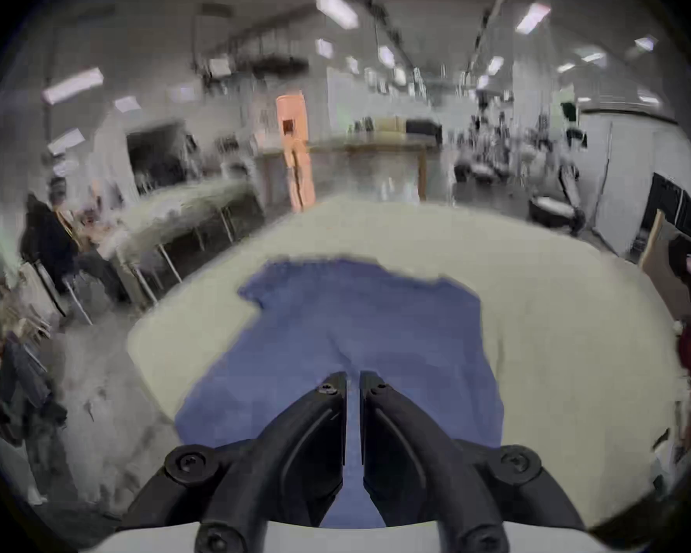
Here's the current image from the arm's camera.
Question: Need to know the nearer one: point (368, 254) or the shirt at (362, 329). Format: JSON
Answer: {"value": "shirt at (362, 329)"}

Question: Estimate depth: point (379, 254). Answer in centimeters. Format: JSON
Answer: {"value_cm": 61.5}

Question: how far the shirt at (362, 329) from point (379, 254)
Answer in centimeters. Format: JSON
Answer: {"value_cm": 27.7}

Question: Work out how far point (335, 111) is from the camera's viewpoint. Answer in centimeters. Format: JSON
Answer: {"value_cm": 566.2}

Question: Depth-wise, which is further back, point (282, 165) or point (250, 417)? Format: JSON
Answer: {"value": "point (282, 165)"}

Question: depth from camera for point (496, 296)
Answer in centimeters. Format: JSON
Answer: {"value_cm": 43.7}

